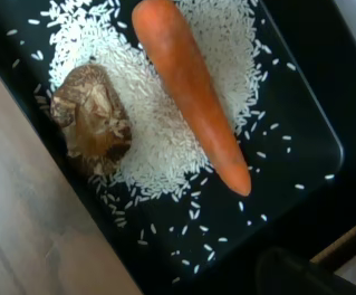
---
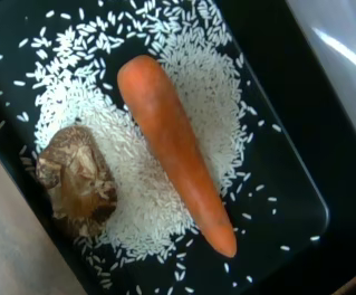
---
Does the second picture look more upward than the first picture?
yes

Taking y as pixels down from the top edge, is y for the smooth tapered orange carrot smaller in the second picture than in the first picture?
no

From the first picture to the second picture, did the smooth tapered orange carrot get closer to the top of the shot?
no

